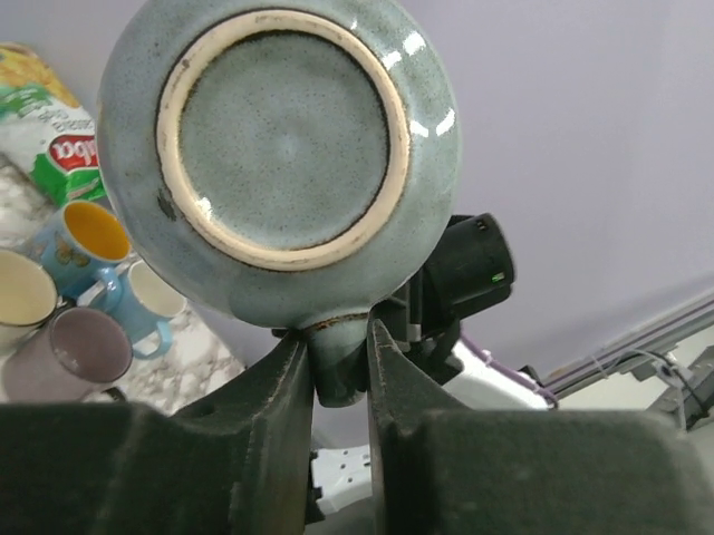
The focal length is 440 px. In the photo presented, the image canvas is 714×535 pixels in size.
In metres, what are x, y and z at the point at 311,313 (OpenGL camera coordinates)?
(-0.012, -0.011, -0.113)

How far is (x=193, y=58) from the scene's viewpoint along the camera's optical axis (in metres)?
0.099

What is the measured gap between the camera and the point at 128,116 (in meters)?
0.101

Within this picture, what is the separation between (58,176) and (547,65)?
2.261 feet

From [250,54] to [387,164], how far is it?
0.041 meters

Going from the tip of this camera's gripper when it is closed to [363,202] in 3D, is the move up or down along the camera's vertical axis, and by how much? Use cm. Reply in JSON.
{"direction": "up", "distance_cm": 3.6}

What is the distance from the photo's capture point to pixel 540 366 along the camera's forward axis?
0.786 metres

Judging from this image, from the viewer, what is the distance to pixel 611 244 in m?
0.698

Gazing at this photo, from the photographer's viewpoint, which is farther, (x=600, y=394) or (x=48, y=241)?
(x=600, y=394)

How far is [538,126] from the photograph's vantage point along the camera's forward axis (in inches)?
25.42

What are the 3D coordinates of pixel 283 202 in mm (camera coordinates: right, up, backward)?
(-19, 18, -110)

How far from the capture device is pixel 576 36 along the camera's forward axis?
59.9 centimetres

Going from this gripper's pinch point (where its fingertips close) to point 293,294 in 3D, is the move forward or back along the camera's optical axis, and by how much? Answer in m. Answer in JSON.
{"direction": "back", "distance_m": 0.038}

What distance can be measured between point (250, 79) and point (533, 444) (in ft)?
0.329

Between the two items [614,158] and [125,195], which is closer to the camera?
[125,195]

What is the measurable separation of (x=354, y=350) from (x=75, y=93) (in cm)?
79.2

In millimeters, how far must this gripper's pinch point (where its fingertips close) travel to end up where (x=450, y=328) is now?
214

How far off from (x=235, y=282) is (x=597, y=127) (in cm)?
68.7

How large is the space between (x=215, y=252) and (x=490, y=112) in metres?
0.629

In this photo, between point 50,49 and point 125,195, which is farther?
point 50,49

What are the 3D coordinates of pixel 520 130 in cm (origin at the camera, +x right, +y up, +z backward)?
(24.0, 21.2, -65.0)

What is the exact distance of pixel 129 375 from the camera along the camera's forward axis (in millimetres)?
569

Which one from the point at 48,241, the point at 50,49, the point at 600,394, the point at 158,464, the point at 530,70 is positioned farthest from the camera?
the point at 600,394

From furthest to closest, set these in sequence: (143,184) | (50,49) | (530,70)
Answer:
(50,49), (530,70), (143,184)

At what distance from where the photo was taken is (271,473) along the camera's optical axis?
0.210 ft

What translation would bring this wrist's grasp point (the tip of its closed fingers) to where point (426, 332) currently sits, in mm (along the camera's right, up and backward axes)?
(57, -27, -186)

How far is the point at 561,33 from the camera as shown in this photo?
0.600 m
